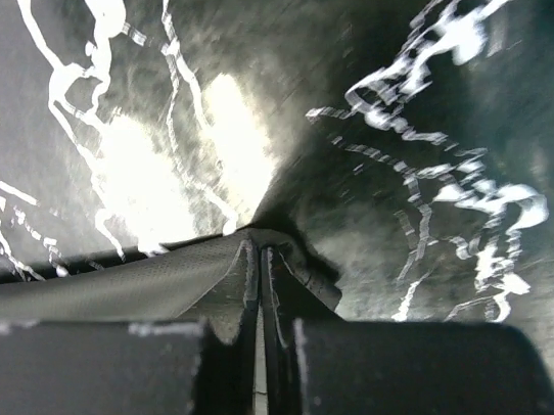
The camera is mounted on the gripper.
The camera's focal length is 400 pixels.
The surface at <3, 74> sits 13.5 cm from the camera.
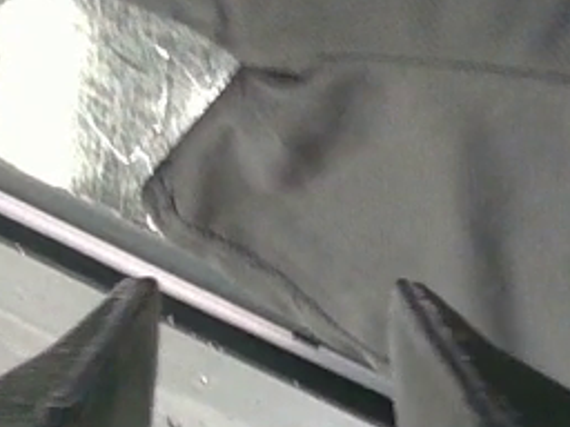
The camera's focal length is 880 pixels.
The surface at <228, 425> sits 34.2 cm from the camera.
